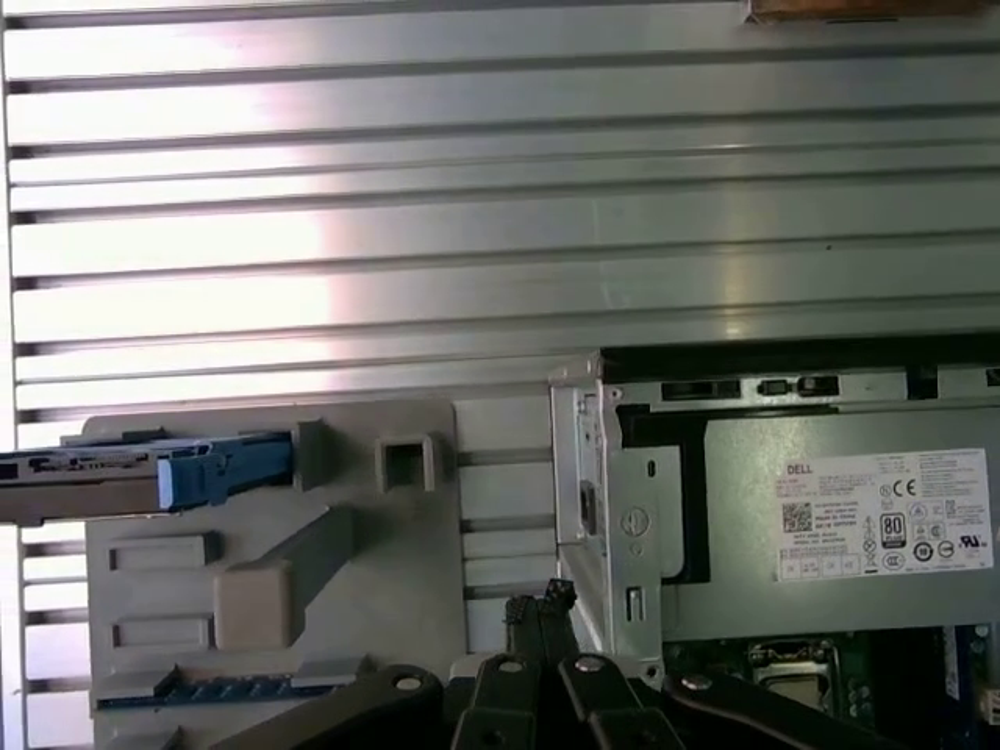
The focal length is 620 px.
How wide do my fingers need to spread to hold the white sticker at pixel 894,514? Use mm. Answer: 42 mm
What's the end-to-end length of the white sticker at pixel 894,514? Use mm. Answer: 75 mm
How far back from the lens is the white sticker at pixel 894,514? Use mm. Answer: 214 mm
